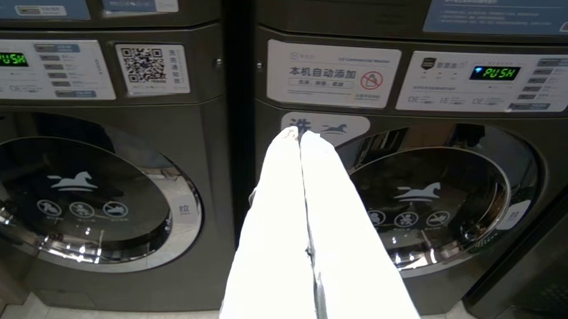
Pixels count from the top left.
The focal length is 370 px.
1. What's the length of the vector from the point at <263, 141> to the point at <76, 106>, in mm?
I'd say 319 millimeters.
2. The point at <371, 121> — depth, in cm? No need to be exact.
Close to 64 centimeters.
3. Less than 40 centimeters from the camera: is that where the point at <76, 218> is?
No
